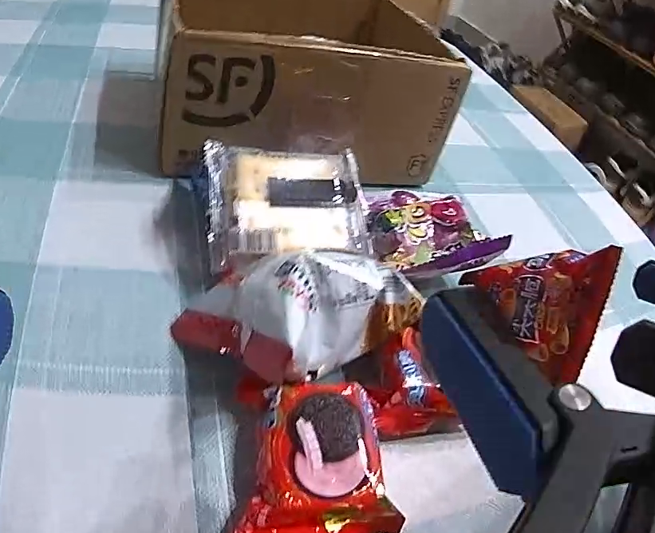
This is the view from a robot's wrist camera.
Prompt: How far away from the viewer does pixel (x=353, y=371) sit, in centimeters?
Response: 27.7 cm

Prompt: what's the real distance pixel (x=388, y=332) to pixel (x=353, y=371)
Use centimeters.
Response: 3.4 cm

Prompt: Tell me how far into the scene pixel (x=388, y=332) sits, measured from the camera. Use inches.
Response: 10.2 in

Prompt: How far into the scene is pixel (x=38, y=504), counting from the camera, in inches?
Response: 7.4 in

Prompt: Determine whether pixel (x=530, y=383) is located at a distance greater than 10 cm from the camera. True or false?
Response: False

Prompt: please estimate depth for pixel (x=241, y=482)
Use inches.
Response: 9.2 in

